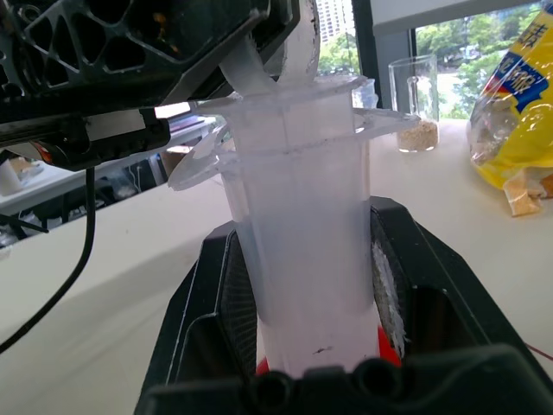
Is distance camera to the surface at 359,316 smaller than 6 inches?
Yes

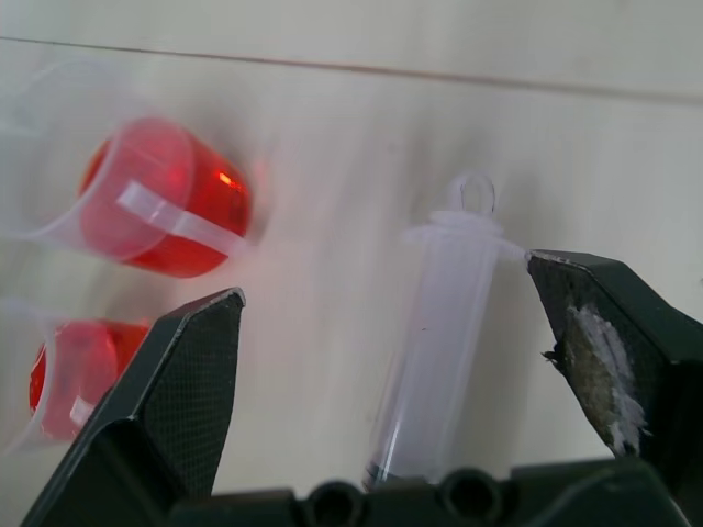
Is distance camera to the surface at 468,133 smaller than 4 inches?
No

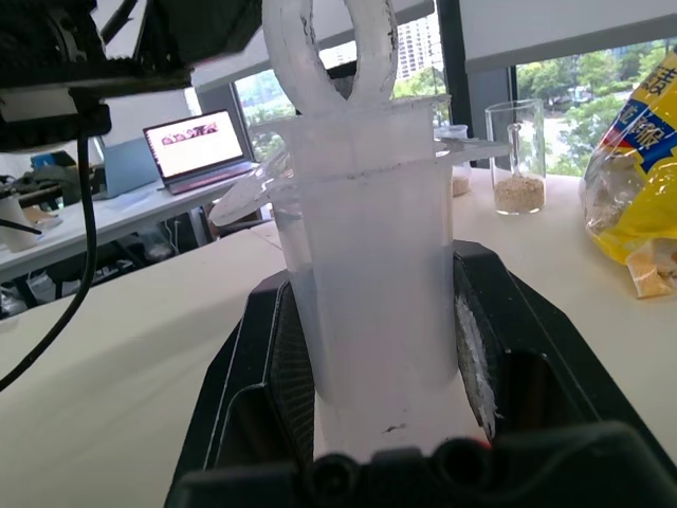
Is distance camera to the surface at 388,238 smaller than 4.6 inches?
Yes

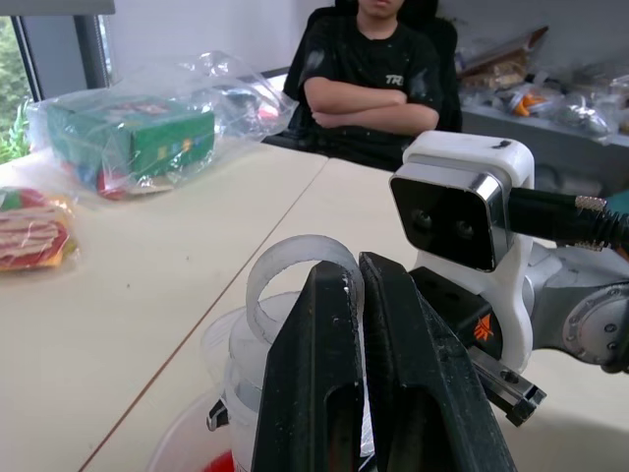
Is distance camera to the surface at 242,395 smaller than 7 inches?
Yes

